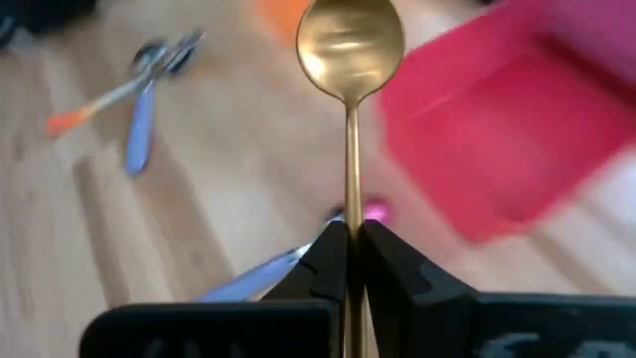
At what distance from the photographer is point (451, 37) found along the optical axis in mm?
219

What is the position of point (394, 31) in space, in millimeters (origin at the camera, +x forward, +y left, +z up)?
(116, -26, 54)

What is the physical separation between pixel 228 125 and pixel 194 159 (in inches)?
1.64

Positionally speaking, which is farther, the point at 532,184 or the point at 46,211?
the point at 46,211

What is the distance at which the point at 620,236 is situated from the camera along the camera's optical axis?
0.208 metres

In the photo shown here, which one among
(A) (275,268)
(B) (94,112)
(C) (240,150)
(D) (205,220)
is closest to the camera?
(A) (275,268)

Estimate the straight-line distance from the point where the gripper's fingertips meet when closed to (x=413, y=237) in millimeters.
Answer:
129

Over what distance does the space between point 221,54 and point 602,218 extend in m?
0.349

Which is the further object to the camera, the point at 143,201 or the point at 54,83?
the point at 54,83

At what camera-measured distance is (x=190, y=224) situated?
0.245 metres

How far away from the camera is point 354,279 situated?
9.1 cm

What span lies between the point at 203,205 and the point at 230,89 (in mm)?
117

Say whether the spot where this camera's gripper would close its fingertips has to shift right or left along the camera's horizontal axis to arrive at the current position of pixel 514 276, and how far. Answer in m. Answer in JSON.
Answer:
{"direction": "right", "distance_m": 0.113}

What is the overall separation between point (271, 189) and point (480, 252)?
0.513ft

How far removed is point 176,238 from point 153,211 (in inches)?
1.30

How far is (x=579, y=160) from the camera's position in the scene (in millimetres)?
235

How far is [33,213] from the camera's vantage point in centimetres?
26.5

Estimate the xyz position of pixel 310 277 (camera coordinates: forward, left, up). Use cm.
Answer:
(6.5, 0.3, -2.0)

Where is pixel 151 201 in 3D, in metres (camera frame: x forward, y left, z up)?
(0.258, 0.139, -0.017)

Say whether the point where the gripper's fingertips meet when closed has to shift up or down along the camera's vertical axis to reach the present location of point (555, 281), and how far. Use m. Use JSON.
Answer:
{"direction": "down", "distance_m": 0.046}

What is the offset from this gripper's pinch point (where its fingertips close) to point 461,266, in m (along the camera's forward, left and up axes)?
(0.105, -0.082, -0.039)

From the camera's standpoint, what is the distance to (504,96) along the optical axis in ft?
0.862

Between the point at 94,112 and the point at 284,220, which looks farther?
the point at 94,112

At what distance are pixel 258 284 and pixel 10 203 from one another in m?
0.237

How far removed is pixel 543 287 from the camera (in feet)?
0.661

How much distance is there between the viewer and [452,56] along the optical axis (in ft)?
0.770

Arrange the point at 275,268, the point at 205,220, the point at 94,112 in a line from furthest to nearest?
the point at 94,112 → the point at 205,220 → the point at 275,268
